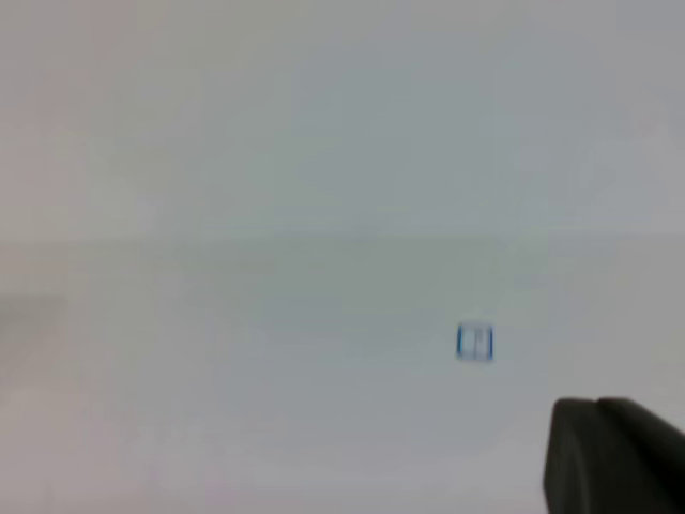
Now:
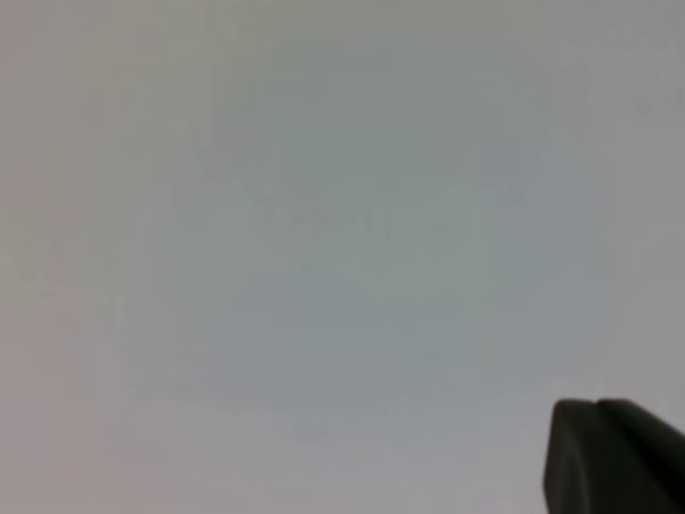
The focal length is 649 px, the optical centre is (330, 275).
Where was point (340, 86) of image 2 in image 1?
out of view
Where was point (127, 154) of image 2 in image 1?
out of view
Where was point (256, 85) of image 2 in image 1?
out of view
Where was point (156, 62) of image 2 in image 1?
out of view
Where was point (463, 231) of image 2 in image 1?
out of view
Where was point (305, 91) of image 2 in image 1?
out of view
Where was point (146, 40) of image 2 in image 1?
out of view
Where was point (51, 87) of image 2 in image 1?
out of view
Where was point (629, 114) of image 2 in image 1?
out of view
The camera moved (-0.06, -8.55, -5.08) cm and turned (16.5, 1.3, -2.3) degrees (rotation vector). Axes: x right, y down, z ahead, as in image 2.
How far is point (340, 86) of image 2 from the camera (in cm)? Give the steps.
Match in image 1: out of view, so can't triangulate
Depth ~ 34.7 cm
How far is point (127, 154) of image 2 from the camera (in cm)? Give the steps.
Match in image 1: out of view, so can't triangulate
Depth ~ 35.7 cm
